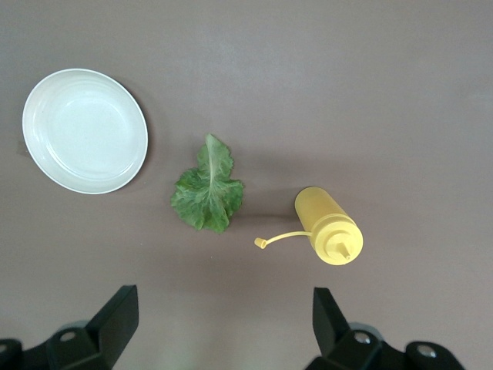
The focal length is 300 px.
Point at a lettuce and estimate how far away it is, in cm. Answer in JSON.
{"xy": [206, 198], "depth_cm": 51.0}
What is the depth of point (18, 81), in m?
0.475
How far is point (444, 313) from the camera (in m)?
0.595
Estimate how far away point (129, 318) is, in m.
0.140
